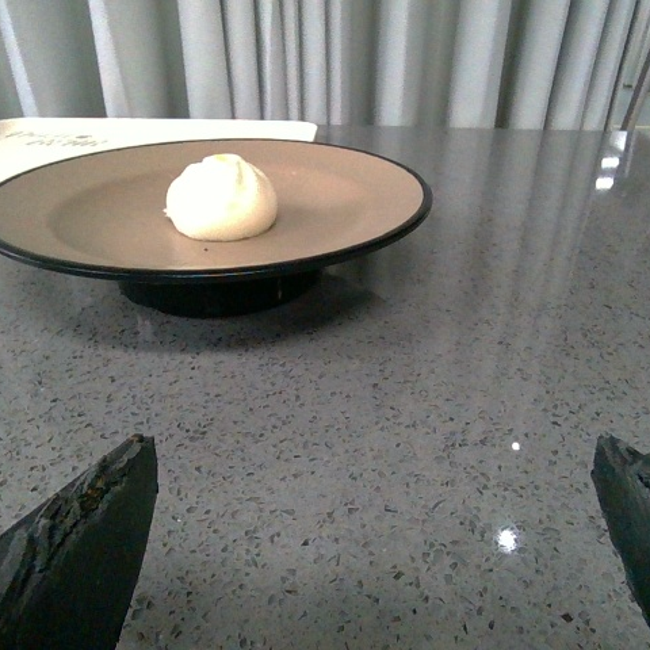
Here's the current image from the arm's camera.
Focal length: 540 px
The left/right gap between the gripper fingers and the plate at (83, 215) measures 0.14 metres to the left.
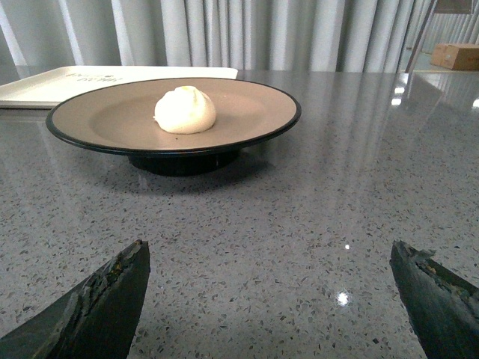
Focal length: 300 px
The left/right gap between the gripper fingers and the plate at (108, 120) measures 0.14 metres to the left.
